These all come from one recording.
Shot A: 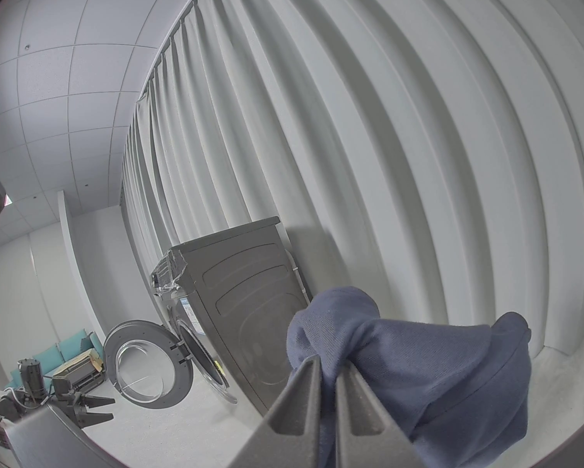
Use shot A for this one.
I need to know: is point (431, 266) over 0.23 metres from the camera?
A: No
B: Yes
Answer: B
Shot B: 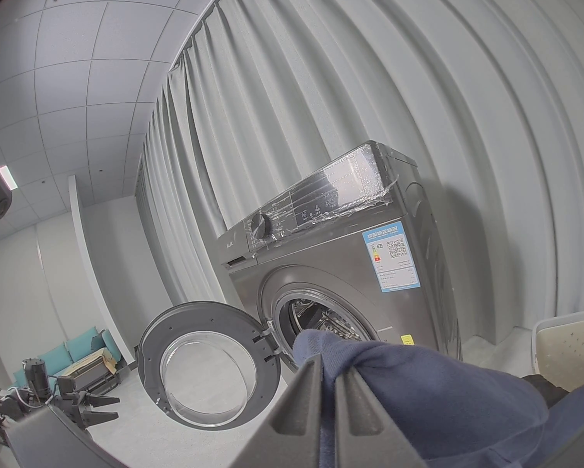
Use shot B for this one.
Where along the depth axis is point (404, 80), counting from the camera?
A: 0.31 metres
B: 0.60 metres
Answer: B
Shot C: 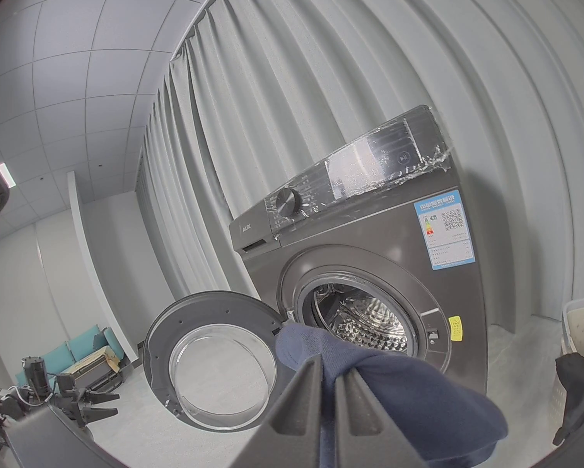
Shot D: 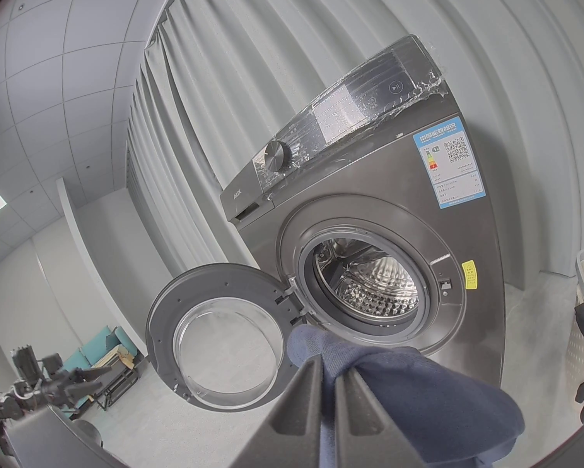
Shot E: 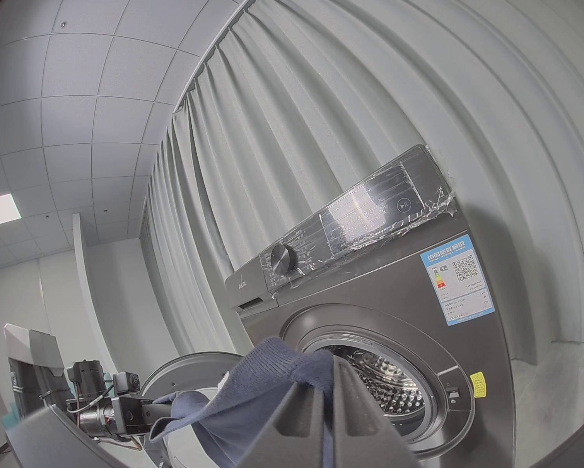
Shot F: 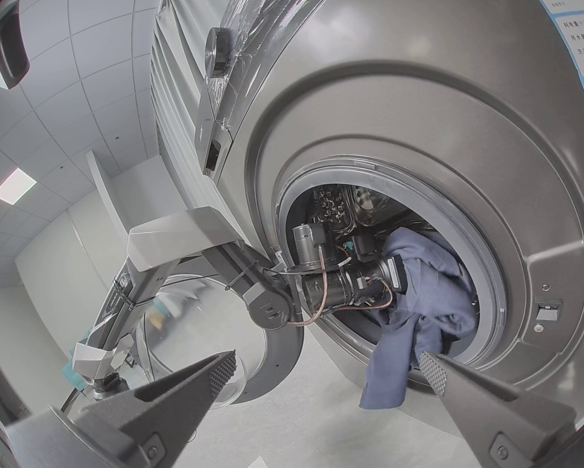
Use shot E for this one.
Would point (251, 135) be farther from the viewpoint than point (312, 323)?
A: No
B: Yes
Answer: B
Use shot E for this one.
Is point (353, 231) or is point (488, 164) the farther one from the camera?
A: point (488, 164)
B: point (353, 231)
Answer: A
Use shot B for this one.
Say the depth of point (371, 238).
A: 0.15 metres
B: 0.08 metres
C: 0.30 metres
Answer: C
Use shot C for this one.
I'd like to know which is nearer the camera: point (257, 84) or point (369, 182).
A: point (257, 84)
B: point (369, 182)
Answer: B
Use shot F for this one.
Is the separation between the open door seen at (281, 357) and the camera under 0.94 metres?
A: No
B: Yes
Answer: B
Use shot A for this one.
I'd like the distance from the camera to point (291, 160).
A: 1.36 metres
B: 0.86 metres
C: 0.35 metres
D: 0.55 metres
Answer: B
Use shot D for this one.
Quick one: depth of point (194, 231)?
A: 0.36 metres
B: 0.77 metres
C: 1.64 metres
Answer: C
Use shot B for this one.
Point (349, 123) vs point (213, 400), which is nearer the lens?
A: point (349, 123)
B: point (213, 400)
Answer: B
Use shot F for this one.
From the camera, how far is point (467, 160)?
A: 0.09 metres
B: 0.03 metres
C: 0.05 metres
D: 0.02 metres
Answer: A
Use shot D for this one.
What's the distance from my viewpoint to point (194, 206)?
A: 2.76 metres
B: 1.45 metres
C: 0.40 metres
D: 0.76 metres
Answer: B
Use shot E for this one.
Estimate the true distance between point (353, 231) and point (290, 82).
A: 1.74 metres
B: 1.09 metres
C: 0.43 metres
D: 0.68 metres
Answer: B
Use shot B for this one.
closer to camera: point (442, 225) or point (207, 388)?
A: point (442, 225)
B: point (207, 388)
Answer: B
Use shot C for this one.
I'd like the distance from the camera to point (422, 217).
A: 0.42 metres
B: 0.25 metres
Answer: B
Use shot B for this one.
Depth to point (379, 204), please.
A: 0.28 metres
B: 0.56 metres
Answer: A
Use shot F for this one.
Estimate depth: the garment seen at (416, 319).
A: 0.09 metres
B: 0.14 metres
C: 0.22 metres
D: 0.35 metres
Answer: C
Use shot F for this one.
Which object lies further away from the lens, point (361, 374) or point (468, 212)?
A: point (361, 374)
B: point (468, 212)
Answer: A
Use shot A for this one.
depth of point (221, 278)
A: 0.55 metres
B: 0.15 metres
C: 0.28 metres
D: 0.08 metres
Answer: A
